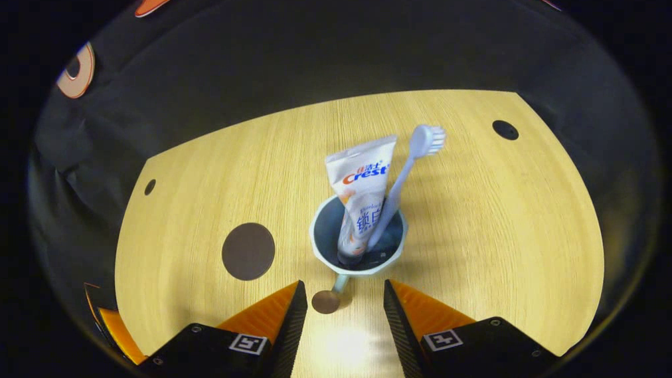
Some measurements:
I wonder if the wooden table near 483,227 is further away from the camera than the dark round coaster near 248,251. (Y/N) N
